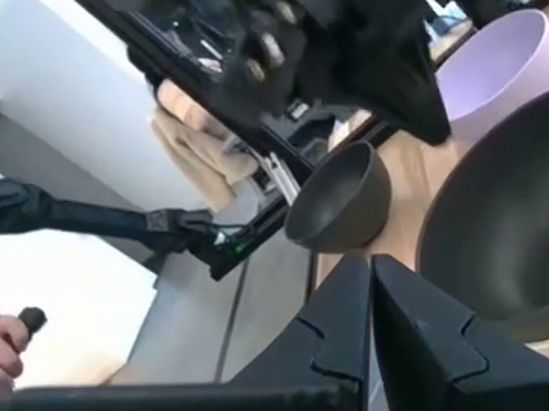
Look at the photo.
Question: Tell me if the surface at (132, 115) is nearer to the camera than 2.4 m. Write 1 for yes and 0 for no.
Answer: 0

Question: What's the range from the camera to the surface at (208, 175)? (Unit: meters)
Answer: The camera is 2.52 m from the surface at (208, 175).

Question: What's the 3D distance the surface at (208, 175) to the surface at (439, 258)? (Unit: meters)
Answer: That's roughly 2.28 m.

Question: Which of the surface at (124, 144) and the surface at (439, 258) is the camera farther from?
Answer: The surface at (124, 144), I'd say.

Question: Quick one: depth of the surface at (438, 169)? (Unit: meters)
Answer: Roughly 0.58 m.

